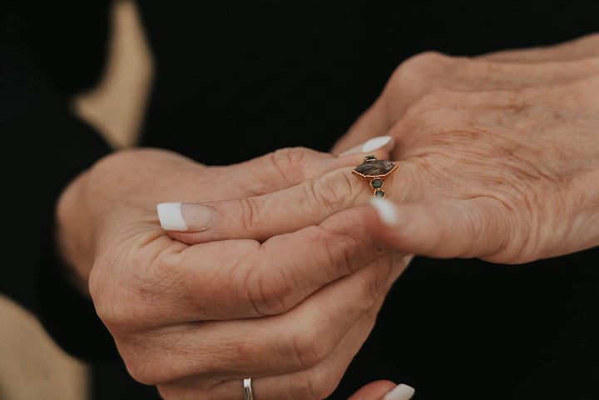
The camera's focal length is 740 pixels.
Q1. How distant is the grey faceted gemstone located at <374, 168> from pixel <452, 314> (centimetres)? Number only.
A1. 9.7

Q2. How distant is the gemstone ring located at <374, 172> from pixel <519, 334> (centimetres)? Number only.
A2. 10.7

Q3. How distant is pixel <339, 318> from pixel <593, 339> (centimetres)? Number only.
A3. 11.8

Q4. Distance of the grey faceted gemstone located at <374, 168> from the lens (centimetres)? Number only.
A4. 24.9

